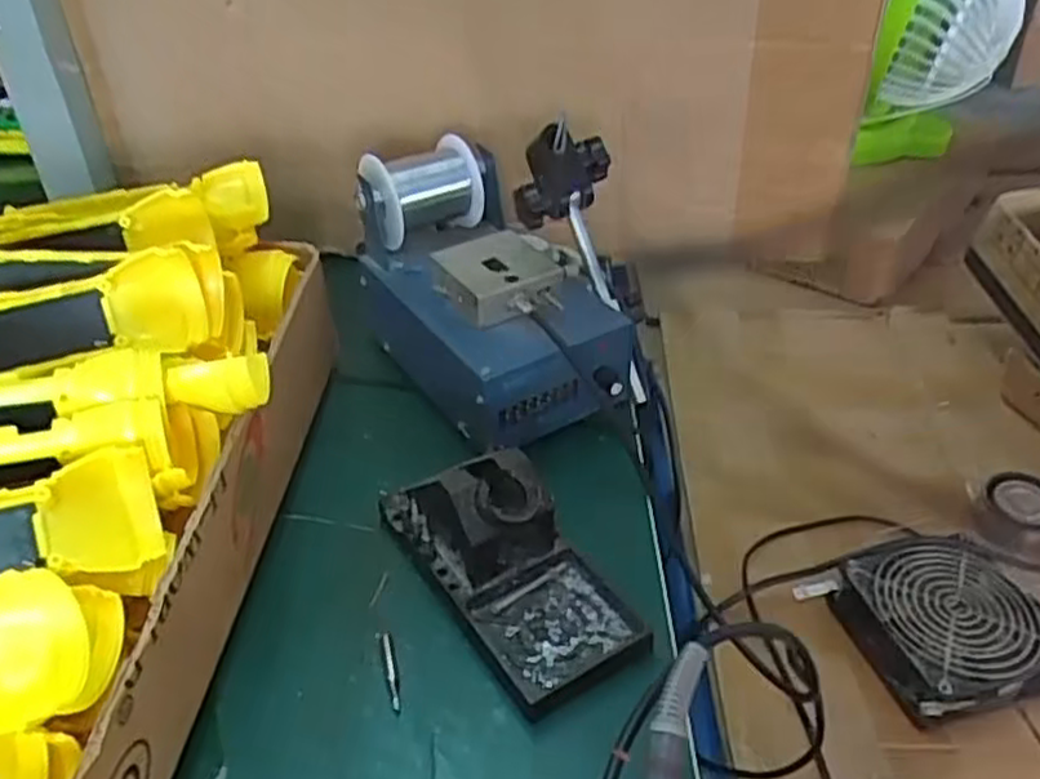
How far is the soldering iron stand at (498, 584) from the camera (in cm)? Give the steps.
Edges: (442, 471), (591, 684)
Actual size ~ 13.5 cm
Size in the image = sqrt((591 - 442)**2 + (684 - 471)**2) = 260 px
Focal length ~ 880 px
Depth = focal length * actual size / size in the image = 880 * 13.5 / 260 = 45.7 cm
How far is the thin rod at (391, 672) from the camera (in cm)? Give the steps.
Edges: (384, 631), (398, 713)
Actual size ~ 4.1 cm
Size in the image = sqrt((398 - 384)**2 + (713 - 631)**2) = 83 px
Depth = focal length * actual size / size in the image = 880 * 4.1 / 83 = 43.5 cm
